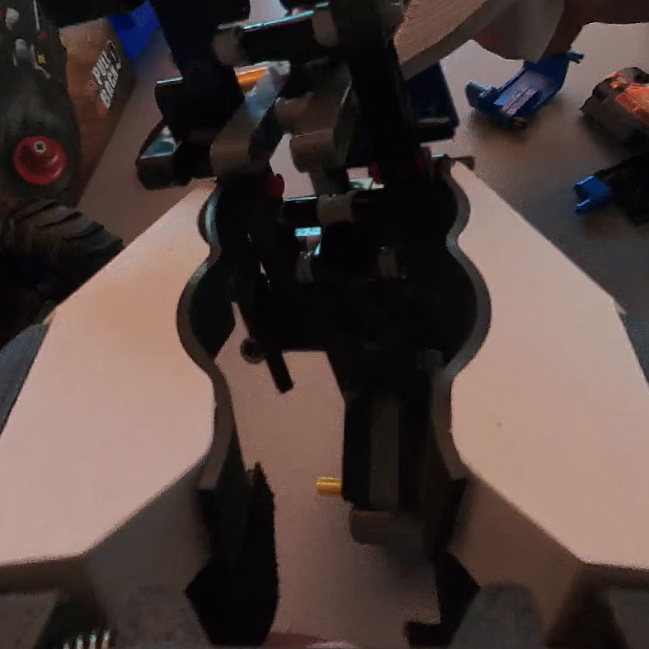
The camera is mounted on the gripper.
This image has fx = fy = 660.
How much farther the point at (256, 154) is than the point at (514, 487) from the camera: 48 mm.
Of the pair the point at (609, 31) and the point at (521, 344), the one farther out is the point at (609, 31).
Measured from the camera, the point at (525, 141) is 301 mm away.
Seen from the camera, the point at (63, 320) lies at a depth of 93 mm.
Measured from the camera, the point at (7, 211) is 281 mm away.
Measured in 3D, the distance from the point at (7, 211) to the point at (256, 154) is 204 mm.
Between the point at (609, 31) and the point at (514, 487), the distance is 343 mm.
